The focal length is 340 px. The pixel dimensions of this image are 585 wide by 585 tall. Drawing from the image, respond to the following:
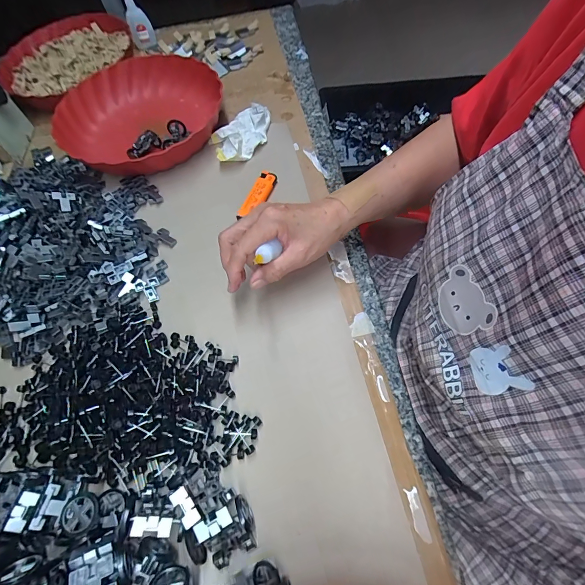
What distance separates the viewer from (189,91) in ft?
1.76

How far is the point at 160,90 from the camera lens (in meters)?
0.55

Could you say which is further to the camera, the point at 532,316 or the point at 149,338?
the point at 149,338

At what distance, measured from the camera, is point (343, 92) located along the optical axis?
0.78 metres

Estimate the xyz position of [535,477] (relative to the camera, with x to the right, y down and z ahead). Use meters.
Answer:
(0.145, 0.111, 0.200)

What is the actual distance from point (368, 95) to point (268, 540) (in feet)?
2.91

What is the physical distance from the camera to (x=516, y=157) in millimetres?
229

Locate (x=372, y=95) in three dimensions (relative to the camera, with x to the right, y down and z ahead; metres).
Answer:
(0.194, -0.476, 0.814)

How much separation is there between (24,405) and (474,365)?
1.358ft

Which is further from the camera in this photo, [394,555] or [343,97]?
[343,97]

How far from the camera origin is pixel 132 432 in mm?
301

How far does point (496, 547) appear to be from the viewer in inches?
12.74

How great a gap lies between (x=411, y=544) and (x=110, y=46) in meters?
0.87

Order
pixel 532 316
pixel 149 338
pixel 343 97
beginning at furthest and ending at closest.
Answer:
1. pixel 343 97
2. pixel 149 338
3. pixel 532 316

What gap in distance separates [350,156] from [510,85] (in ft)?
1.86

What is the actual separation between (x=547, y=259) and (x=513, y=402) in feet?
0.30

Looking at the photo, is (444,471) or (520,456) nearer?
(520,456)

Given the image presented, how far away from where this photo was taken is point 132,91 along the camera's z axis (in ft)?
1.77

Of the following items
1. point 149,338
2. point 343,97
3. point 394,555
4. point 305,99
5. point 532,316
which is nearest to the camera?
point 532,316

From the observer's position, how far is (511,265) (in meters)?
0.22

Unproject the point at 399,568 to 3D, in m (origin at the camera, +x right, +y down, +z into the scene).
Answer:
(0.080, 0.207, 0.251)

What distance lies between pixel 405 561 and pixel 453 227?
0.848 ft

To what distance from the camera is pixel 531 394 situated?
0.682 ft
